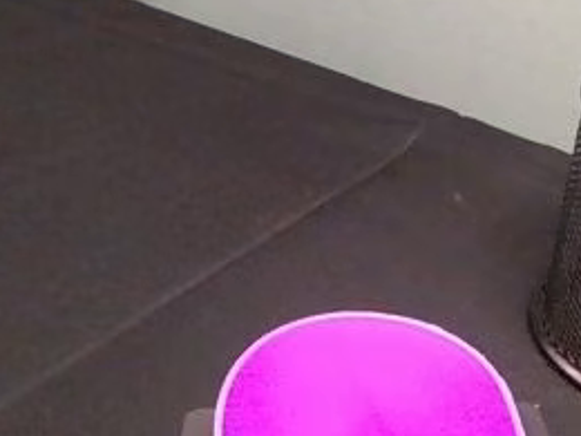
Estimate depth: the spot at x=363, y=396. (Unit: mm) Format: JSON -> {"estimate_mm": 168}
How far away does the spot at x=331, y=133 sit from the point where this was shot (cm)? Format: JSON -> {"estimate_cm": 46.9}
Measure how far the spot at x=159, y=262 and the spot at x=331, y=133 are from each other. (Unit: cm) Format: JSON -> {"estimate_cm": 14.5}
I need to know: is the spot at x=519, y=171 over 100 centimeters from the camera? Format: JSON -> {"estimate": false}
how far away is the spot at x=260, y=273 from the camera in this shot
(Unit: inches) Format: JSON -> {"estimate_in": 14.1}
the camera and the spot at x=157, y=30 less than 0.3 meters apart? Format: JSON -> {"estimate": false}
